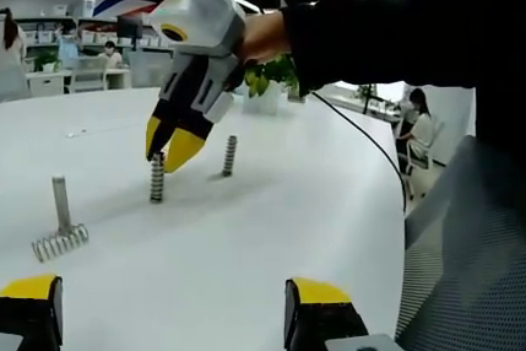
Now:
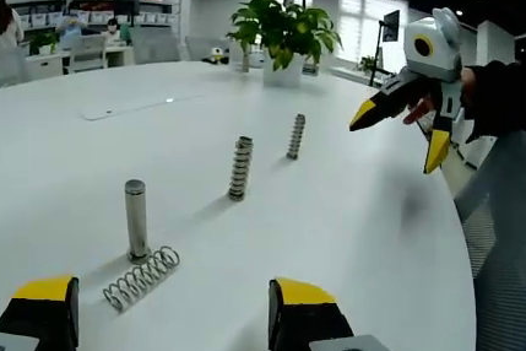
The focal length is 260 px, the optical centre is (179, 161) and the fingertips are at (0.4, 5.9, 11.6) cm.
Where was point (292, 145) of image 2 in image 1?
[226, 163]
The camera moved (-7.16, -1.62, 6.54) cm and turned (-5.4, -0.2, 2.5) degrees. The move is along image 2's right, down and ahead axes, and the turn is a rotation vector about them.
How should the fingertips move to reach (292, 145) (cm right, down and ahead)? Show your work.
Same point in image 1: (226, 163)
Lens distortion: too large to triangulate
Depth by eye ≈ 30.9 cm
Right of the camera ≈ 14.4 cm
Down from the camera ≈ -2.0 cm
From the fingertips = (right, down, depth) − fingertips = (14.4, -2.0, 30.9) − (0.4, 5.9, 11.6) = (14.0, -7.9, 19.3) cm
Between the fingers? no
